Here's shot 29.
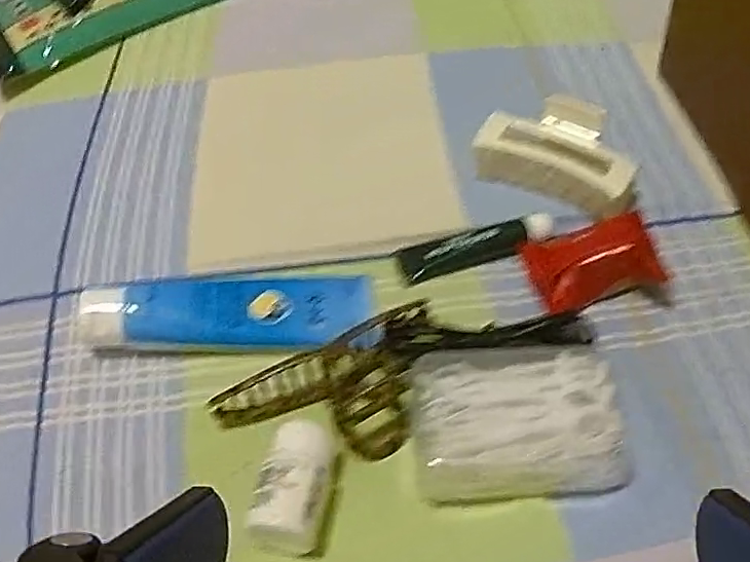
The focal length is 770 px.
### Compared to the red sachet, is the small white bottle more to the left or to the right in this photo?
Left

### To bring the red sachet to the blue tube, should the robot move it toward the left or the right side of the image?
Left

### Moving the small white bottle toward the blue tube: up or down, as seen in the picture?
Up

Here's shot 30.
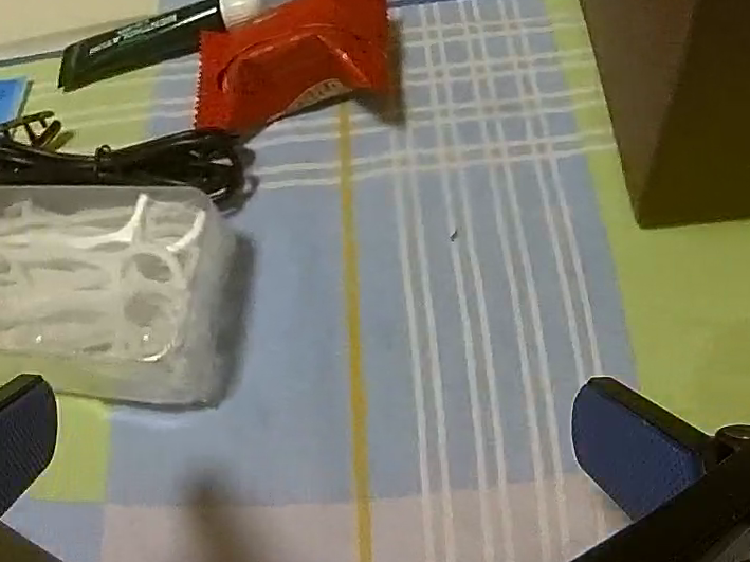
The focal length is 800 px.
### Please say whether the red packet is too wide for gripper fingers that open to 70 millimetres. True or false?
False

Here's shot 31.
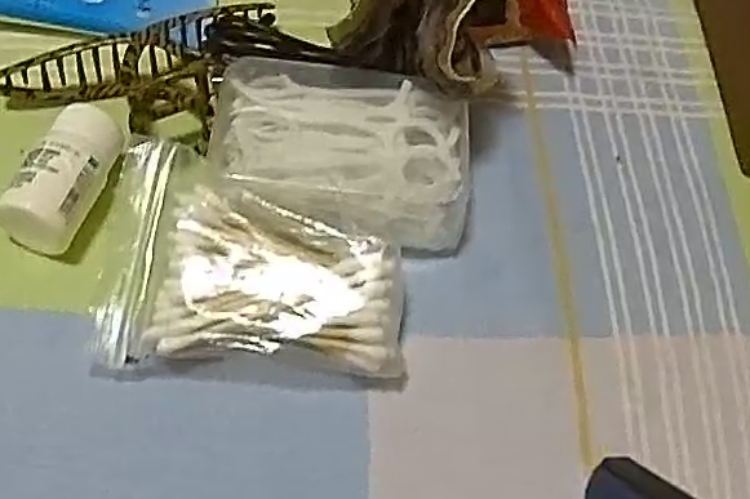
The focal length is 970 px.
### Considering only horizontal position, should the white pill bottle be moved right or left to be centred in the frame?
Right

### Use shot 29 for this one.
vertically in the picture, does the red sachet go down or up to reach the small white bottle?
Down

